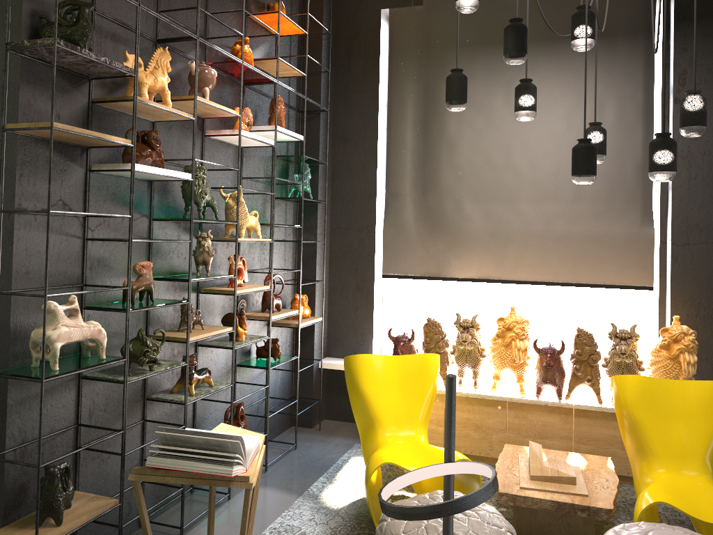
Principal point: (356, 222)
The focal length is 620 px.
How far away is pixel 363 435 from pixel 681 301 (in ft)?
8.20

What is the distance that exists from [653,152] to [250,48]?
9.43 feet

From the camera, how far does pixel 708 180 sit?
445 centimetres

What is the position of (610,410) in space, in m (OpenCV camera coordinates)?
(1.74, 1.28, 4.21)

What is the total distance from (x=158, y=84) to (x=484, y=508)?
268cm

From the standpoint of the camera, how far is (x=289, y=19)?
4.52m

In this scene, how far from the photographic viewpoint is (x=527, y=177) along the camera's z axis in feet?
16.6

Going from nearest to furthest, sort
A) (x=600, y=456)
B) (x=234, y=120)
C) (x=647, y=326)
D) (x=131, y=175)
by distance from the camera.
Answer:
(x=131, y=175), (x=600, y=456), (x=234, y=120), (x=647, y=326)

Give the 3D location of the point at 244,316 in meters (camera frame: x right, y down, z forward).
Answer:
(-0.76, 0.63, 4.17)

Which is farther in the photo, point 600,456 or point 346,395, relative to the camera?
point 346,395

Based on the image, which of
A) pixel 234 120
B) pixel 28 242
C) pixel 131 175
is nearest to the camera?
pixel 28 242

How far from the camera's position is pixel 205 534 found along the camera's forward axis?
338cm

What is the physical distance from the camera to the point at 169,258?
365cm

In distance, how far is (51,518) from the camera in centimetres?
267

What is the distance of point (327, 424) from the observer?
214 inches

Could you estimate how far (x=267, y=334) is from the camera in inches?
192

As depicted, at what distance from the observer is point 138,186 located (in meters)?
3.38

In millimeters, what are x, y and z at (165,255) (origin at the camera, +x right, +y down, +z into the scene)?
(-1120, 190, 3610)

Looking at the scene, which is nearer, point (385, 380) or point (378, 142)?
point (385, 380)

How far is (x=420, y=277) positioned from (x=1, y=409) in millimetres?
3428

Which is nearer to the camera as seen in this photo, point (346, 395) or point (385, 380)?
point (385, 380)

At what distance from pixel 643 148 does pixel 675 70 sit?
61 cm

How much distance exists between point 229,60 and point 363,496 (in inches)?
118
